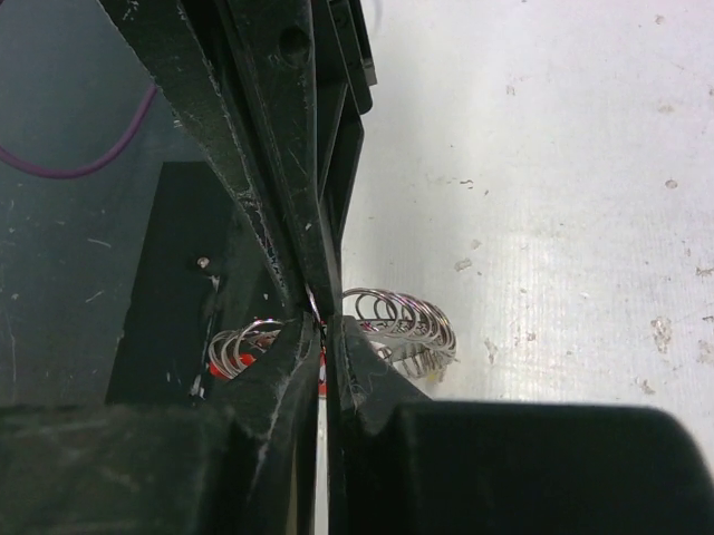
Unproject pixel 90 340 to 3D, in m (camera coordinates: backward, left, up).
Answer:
(-0.358, 0.203, -0.056)

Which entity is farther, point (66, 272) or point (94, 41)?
point (94, 41)

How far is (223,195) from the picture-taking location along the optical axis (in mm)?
379

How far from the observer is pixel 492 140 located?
35.8cm

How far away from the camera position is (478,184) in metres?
0.348

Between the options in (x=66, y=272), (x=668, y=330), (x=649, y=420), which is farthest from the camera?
(x=66, y=272)

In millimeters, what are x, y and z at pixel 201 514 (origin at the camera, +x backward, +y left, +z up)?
(-34, 11, -18)

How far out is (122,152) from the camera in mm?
412

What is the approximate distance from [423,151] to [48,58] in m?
0.397

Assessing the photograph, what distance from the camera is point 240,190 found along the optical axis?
0.134m

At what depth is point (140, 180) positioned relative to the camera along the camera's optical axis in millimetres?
400

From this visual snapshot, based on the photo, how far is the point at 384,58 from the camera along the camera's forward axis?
39.8 centimetres

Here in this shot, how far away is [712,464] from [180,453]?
1.080ft

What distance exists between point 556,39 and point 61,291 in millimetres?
436

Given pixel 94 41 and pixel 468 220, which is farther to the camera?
pixel 94 41

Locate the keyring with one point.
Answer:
(398, 318)

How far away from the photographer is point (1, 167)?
1.423ft

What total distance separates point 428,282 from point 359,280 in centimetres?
4.7
